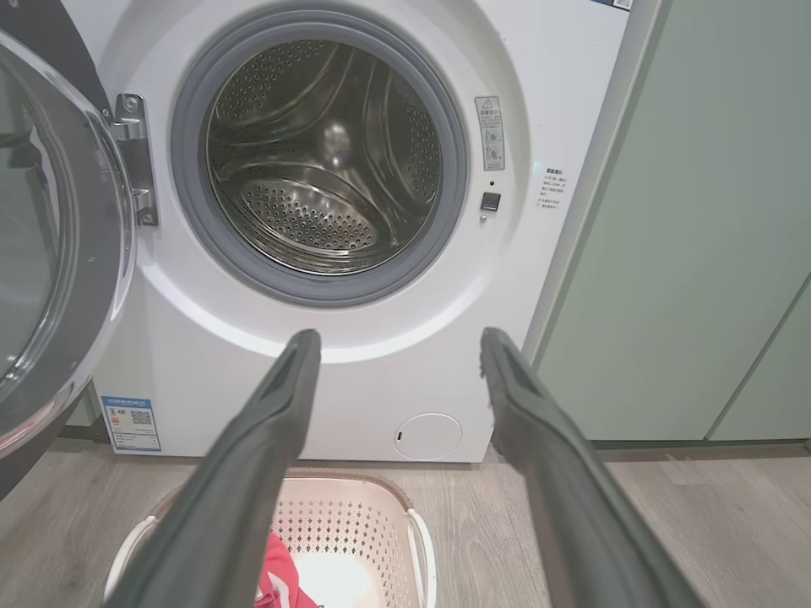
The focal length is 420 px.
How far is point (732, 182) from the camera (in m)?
0.536
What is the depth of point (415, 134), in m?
0.471
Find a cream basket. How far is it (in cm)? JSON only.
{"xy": [349, 526], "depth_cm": 54.9}
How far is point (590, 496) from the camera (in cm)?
6.2
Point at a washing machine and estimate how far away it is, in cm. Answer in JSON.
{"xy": [367, 127], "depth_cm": 46.9}
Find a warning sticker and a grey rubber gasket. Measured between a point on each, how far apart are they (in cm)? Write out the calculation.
Warning sticker: at (487, 106), depth ≈ 45.9 cm
Grey rubber gasket: at (300, 24), depth ≈ 40.4 cm
Offset in the image plane ≈ 20.2 cm
Depth offset = 45.9 − 40.4 = 5.5 cm
Total distance = √(offset in the image plane² + depth offset²) = √(20.2² + 5.5²) = 20.9 cm
